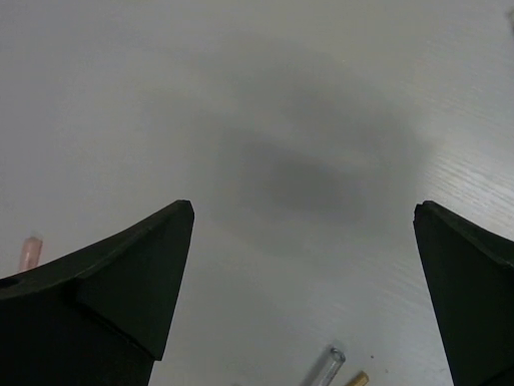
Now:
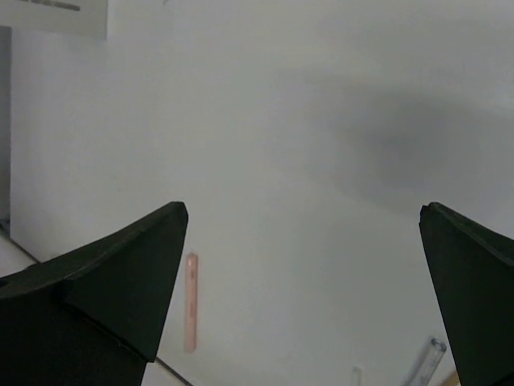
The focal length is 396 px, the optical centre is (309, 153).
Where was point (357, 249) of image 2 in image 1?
[261, 243]
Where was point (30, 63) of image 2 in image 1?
out of view
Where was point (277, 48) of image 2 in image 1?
[204, 2]
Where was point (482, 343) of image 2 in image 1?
on the gripper
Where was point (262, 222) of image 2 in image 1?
[145, 203]
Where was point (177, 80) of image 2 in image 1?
[59, 14]
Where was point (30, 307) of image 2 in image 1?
on the gripper
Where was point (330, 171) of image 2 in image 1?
[244, 152]
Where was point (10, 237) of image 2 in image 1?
out of view
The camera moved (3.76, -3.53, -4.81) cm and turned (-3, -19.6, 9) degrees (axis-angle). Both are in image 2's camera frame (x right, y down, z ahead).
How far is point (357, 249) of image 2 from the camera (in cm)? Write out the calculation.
Same point in image 1: (261, 243)
Lens distortion: small
With the camera's turn undone = (261, 243) rotated by (3, 19.6, -9) degrees = (411, 219)
Shift in x = 411 - 357 = 54 px
Pixels from centre = 411 - 309 = 102 px
Depth = (focal length × move right - pixels from centre × move ahead) / shift = (396 × 3.76 - 102 × (-4.81)) / 54 = (1488.96 - (-490.62)) / 54 = 1979.58 / 54 = 36.7 cm
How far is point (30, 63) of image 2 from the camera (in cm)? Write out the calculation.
Same point in image 1: out of view, so can't triangulate
Estimated depth ≈ 61.3 cm
